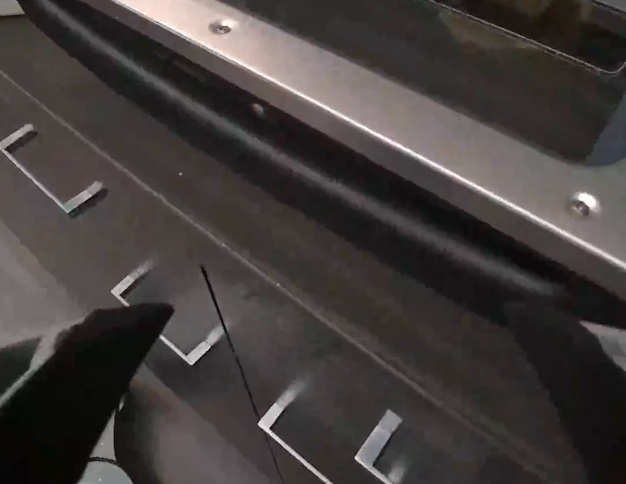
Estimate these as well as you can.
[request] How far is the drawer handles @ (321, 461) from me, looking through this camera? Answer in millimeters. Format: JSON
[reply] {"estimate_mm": 421}
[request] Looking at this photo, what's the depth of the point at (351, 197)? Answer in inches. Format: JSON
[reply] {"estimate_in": 8.8}
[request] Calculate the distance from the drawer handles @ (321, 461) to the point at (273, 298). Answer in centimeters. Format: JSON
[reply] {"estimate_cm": 22.2}
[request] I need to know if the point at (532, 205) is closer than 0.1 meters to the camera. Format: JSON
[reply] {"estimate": false}
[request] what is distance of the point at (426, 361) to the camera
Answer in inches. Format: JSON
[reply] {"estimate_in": 8.3}
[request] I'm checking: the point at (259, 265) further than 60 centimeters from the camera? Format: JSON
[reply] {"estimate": false}
